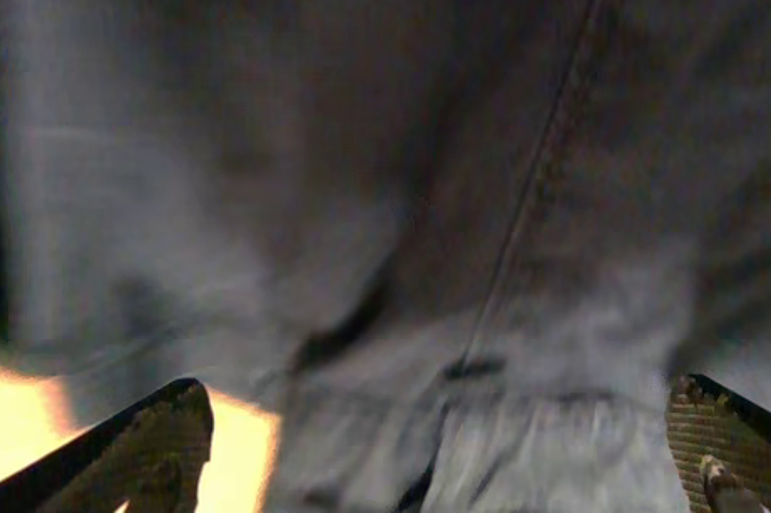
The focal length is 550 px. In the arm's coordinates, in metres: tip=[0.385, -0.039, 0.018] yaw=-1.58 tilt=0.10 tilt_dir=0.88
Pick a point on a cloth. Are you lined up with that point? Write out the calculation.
Cloth: pixel (454, 169)
Where the gripper would land: (445, 318)
Gap right in the image ≈ 0.001 m
Gap up in the image ≈ 0.034 m
Image right, in the arm's axes = (cos(yaw), sin(yaw)) = (cos(-1.58), sin(-1.58)) = (-0.009, -1.000)
Image up, in the arm's axes = (-sin(yaw), cos(yaw)) = (1.000, -0.009)
Move = gap right × image right + gap up × image up = 0.001 × (-0.009, -1.000) + 0.034 × (1.000, -0.009) = (0.034, -0.001) m
New position = tip + move = (0.385, -0.039) + (0.034, -0.001) = (0.419, -0.040) m
Distance to move = √(0.034² + (-0.001)²) = 0.034 m
Lined up (within 0.02 m)? 0.034 ≥ 0.02, so no
